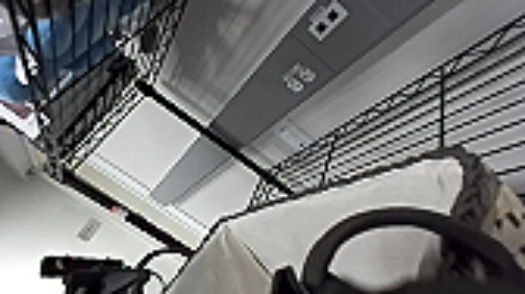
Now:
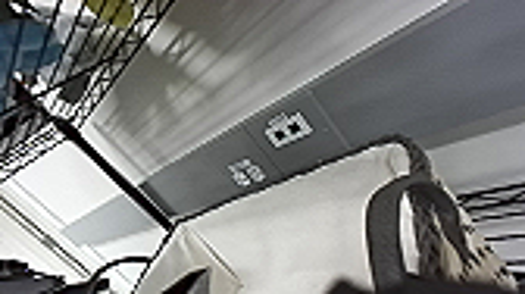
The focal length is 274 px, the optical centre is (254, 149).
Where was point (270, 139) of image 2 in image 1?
[313, 34]
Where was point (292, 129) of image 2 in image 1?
[331, 18]
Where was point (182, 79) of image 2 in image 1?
[229, 11]
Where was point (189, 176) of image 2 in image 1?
[249, 102]
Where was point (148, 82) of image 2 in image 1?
[201, 24]
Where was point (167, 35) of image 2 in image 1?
out of view
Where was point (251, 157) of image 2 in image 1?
[301, 60]
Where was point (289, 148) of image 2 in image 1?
[332, 37]
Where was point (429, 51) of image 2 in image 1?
out of view
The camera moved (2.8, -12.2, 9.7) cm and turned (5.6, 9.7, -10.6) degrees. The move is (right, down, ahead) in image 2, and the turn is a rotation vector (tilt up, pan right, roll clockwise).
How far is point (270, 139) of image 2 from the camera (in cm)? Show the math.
Match in image 1: (313, 34)
Lens distortion: small
With the camera's turn undone = (313, 34) rotated by (-5.6, -9.7, 10.6) degrees = (281, 75)
Parallax in y = 75 - 139 = -64 px
Pixels from centre = 75 - 149 = -74 px
Depth = (focal length * move down - pixels from centre * move ahead) / parallax = (274 * (-12.2) - (-74) * 9.7) / (-64) = (-3342.8 - (-717.8)) / (-64) = -2625 / (-64) = 41.0 cm
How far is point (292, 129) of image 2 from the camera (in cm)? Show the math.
Match in image 1: (331, 18)
Lens distortion: small
With the camera's turn undone = (331, 18) rotated by (-5.6, -9.7, 10.6) degrees = (300, 64)
Parallax in y = 64 - 129 = -65 px
Pixels from centre = 64 - 149 = -85 px
Depth = (focal length * move down - pixels from centre * move ahead) / parallax = (274 * (-12.2) - (-85) * 9.7) / (-65) = (-3342.8 - (-824.5)) / (-65) = -2518.3 / (-65) = 38.7 cm
